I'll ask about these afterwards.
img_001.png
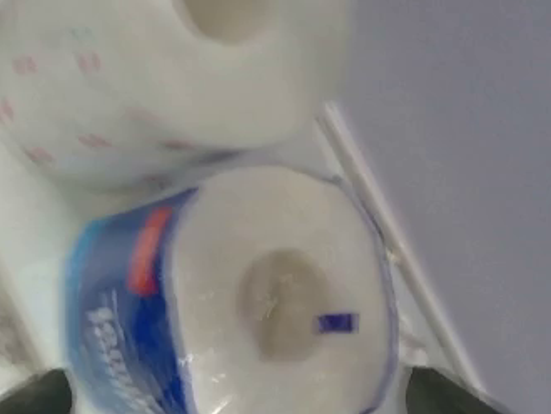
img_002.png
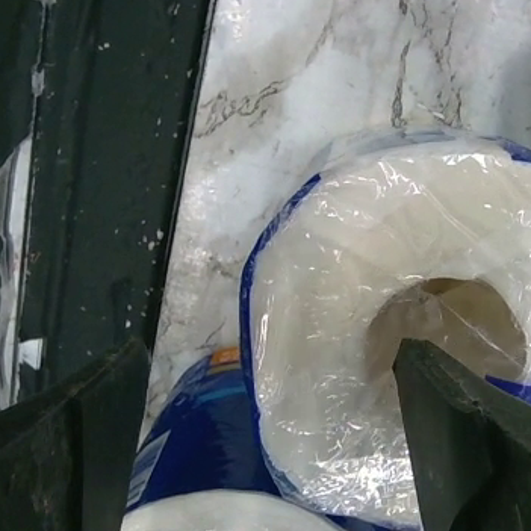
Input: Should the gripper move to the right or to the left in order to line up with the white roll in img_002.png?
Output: right
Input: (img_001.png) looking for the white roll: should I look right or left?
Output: left
